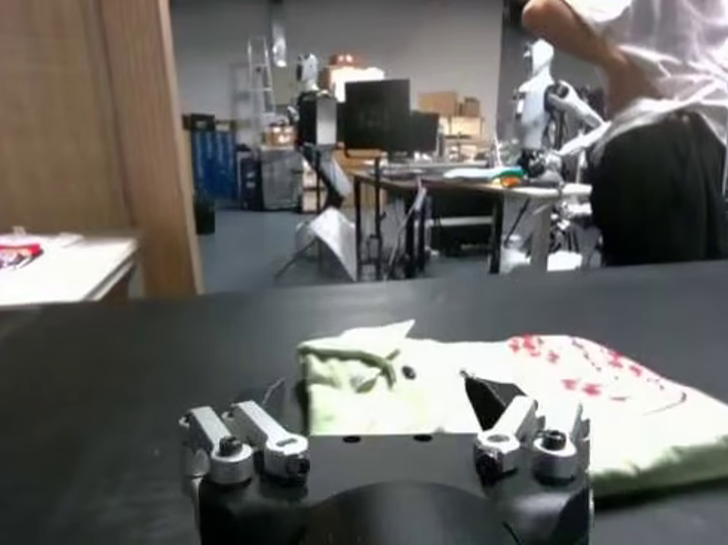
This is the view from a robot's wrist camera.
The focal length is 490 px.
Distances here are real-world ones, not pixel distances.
A straight line from point column 95, row 504 to point column 126, row 378 would be 17.1 cm long.
Going straight from point column 396, row 314 to point column 699, row 108 covers 92.2 cm.
Point column 485, row 86 has a depth from the camera of 716.8 cm.
The straight-line distance between point column 252, row 33 and point column 79, row 362 is 782.3 cm.
Out of point column 699, row 108 and point column 126, row 378, closest to the camera is point column 126, row 378.
The picture puts point column 95, row 504 at a depth of 28.7 cm.
Of the two, point column 252, row 33 and point column 79, row 362, the farther is point column 252, row 33.
The distance from the camera to point column 396, row 314 is 59.2 cm.
